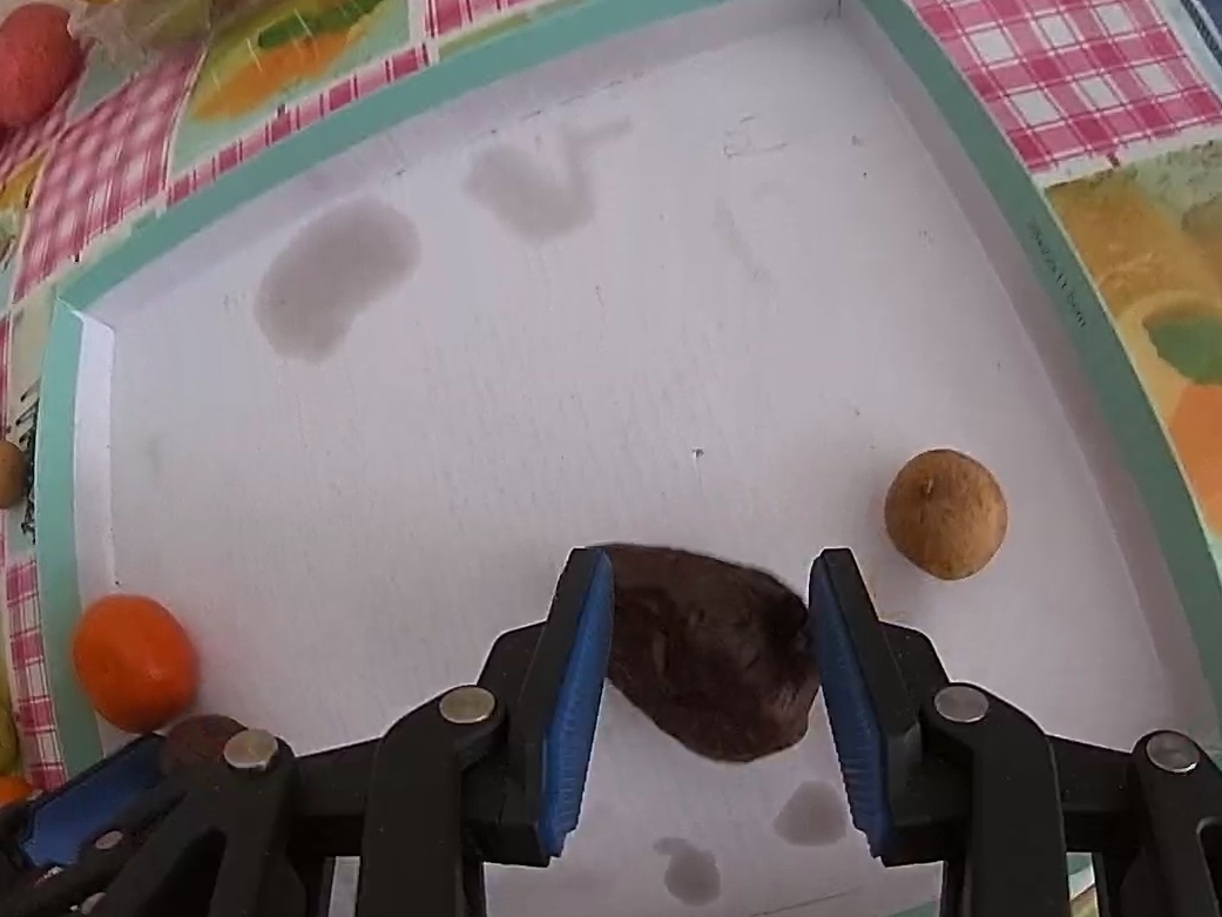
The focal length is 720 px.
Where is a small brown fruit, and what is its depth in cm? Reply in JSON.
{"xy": [945, 514], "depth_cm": 13.1}
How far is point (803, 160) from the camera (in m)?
0.184
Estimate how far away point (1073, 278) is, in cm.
13.9
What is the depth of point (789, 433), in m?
0.161
